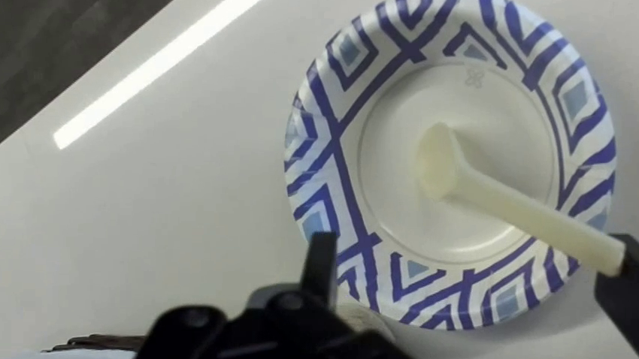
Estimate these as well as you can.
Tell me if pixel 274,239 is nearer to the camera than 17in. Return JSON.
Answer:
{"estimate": true}
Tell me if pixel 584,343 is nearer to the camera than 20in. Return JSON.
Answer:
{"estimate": true}
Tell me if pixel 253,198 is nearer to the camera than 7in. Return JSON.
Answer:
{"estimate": false}
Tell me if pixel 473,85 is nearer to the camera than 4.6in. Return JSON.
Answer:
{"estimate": false}
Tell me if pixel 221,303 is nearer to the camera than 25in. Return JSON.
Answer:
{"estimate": true}
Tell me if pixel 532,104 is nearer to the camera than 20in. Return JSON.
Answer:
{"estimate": true}
